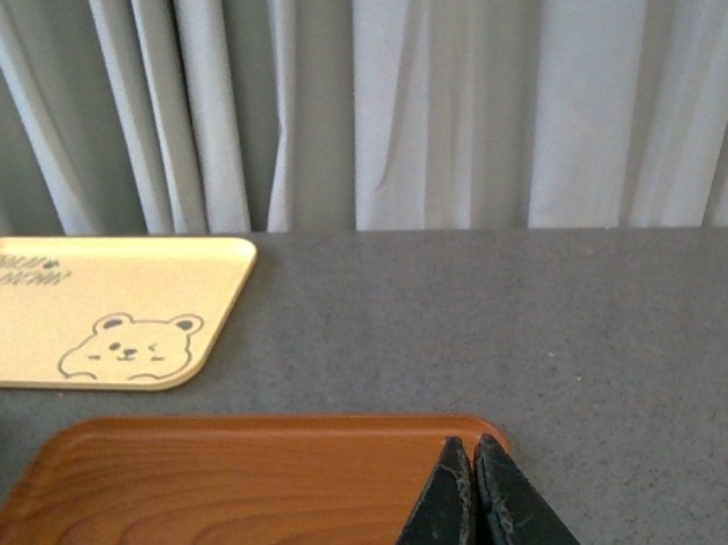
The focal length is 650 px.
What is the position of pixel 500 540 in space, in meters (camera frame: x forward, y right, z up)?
(0.074, 0.016, -0.032)

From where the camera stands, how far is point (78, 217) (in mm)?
723

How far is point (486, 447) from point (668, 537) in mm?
326

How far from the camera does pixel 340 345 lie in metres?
0.53

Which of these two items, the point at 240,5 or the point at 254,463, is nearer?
the point at 254,463

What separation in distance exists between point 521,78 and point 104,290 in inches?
17.48

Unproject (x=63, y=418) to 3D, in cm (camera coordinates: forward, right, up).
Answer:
(48.0, -21.7, -10.6)

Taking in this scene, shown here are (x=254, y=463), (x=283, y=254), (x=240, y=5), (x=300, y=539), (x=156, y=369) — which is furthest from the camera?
(x=283, y=254)

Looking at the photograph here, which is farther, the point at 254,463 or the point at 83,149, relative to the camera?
the point at 83,149

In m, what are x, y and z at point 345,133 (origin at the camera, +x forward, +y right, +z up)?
(0.661, -0.017, 0.139)

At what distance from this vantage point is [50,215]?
0.75 metres

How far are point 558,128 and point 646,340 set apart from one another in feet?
0.73

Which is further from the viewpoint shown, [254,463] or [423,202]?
[423,202]

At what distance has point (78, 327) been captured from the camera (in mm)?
576

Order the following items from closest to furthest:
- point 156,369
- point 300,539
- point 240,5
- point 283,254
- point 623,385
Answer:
point 300,539 → point 623,385 → point 156,369 → point 240,5 → point 283,254

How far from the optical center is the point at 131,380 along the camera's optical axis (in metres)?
0.50

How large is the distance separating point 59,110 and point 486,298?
461 mm

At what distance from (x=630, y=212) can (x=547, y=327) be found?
0.21 meters

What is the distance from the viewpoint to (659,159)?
2.016 feet

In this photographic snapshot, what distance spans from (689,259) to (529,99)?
22.3cm

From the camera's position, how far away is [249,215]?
72.0cm

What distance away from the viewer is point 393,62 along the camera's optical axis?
1.900 ft

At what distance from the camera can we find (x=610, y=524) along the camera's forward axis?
35.9 centimetres
